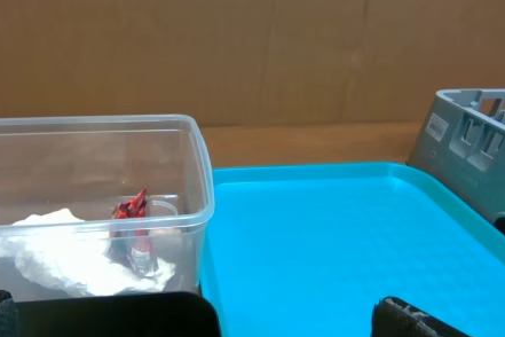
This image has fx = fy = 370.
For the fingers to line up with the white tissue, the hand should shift 3.6 inches to the left.
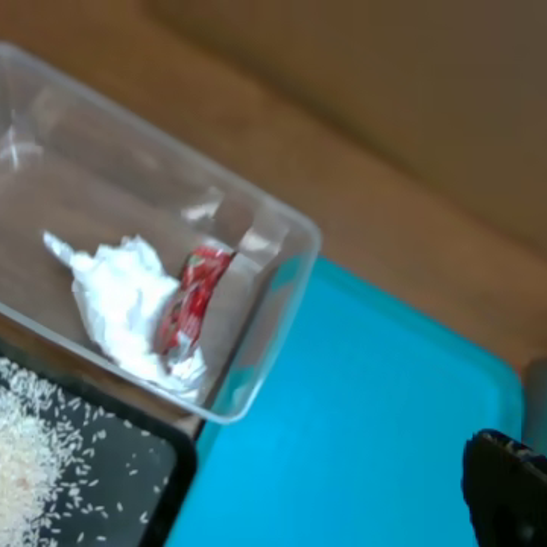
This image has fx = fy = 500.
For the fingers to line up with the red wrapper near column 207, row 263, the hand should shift 0.9 inches to the left.
